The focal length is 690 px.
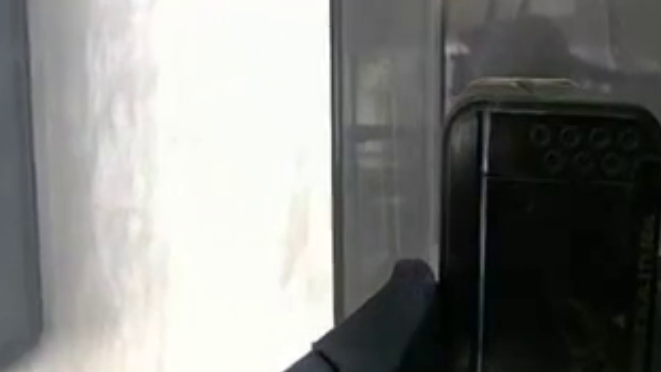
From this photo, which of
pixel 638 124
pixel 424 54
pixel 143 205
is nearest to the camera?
pixel 638 124

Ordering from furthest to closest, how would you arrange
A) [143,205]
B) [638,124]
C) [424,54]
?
[143,205] → [424,54] → [638,124]

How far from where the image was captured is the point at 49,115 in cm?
20.5

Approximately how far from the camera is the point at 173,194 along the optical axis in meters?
0.201

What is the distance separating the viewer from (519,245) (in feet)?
0.311

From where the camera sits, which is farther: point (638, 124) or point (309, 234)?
point (309, 234)

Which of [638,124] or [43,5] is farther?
[43,5]

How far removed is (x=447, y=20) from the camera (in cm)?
17.8

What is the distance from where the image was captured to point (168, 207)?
0.202m

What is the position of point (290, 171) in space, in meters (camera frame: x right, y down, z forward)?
(-0.010, -0.004, 0.193)

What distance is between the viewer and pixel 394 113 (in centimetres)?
18.4

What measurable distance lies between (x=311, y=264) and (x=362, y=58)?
58mm

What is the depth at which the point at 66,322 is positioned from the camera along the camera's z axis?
8.42 inches

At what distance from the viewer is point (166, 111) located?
19.8cm

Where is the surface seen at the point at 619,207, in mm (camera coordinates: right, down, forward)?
(40, 3, 91)

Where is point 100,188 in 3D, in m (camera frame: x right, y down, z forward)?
(-0.061, 0.000, 0.205)

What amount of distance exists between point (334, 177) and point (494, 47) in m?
0.055

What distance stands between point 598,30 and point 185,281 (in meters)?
0.132

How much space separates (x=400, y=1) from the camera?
18.0 cm

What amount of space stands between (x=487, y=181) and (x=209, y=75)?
4.57 inches

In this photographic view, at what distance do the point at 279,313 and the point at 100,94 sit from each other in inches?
3.01
